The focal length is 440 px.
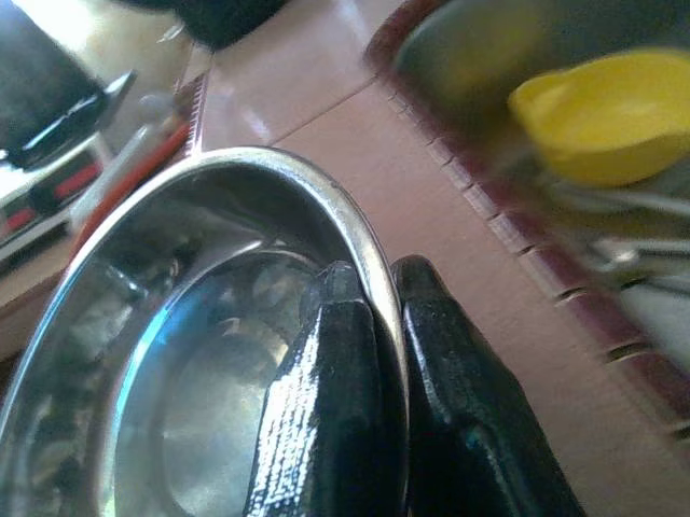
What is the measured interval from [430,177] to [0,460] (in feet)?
0.587

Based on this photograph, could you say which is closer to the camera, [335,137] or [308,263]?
[308,263]

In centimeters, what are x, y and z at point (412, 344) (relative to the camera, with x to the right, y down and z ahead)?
(1.0, 1.4, 6.7)

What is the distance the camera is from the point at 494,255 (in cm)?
13.4

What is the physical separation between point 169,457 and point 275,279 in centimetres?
7.1

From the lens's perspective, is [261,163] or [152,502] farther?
[152,502]

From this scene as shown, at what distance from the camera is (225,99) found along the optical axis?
381mm

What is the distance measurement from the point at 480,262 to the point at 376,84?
15.8cm

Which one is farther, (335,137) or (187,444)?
(335,137)

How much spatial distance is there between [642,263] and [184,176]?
0.273 m

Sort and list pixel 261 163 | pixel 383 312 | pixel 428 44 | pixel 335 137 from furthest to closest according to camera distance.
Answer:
pixel 428 44 > pixel 335 137 > pixel 261 163 > pixel 383 312

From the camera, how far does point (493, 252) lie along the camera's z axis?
136 millimetres

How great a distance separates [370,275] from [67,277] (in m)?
0.133

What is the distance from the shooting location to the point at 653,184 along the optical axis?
11.36 inches

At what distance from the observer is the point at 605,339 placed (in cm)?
10.6

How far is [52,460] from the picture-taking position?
149mm

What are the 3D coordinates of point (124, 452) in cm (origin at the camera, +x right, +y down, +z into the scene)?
(-8.0, 7.2, 15.6)

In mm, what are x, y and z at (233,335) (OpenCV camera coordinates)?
(-40, 29, 154)

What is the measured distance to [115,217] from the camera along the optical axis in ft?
0.507

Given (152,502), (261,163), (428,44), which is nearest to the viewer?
(261,163)

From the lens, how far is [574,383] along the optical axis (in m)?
0.101

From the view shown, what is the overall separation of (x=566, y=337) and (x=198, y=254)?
0.126m

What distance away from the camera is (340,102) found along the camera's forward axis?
261 mm
